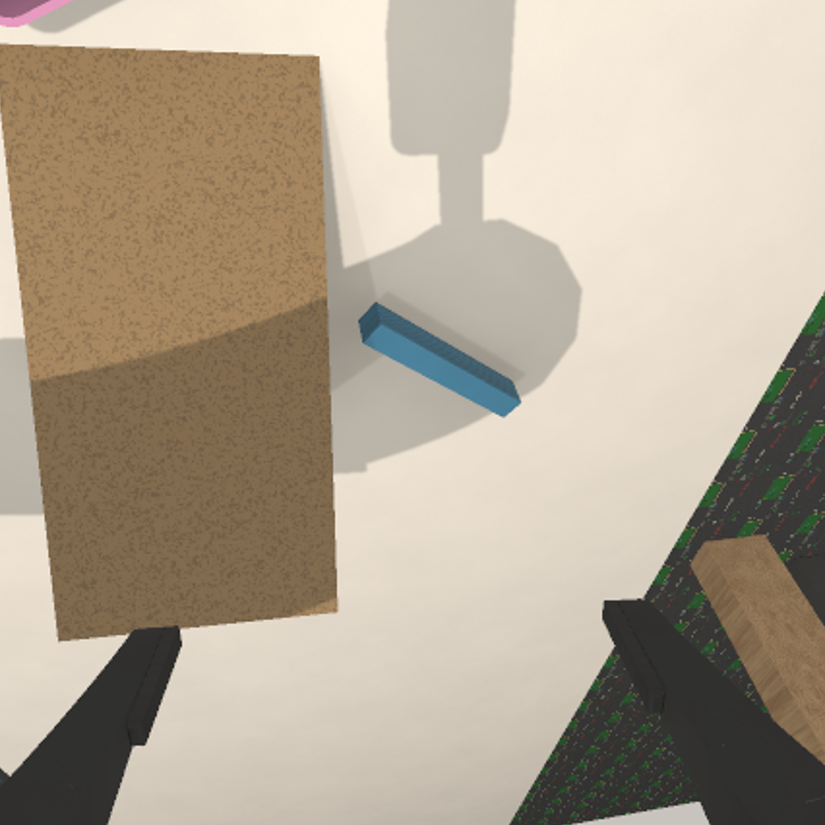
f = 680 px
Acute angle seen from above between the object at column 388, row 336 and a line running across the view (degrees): 41
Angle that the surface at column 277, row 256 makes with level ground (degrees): 34
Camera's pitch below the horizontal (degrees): 43
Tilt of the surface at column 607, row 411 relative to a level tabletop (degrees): 0
